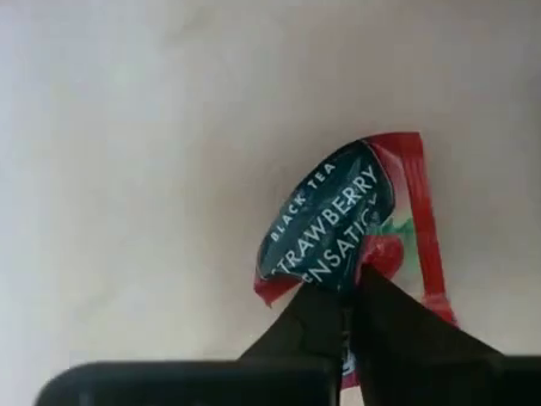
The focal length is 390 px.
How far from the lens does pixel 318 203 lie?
0.088 metres

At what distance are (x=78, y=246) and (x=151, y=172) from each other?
0.030 m

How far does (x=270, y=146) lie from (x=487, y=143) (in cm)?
4.5

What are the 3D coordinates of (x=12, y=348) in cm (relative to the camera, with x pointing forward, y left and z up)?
(11.7, 7.5, -4.2)

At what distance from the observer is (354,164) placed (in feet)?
0.279

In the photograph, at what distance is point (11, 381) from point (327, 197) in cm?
11.3

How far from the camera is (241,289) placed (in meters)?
0.098

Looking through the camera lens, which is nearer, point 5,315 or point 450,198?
point 450,198

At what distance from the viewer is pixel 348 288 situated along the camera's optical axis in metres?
0.086

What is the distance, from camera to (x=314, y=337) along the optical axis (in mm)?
64

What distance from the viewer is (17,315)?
0.370 feet

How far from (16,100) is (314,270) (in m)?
0.076

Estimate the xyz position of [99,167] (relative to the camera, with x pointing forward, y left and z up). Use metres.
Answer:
(0.092, 0.039, 0.008)

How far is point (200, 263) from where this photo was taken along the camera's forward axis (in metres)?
0.097

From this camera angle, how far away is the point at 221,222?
0.302 feet

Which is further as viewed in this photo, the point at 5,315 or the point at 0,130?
the point at 5,315

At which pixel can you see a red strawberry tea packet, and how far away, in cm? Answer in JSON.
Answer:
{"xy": [342, 231], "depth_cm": 8.8}
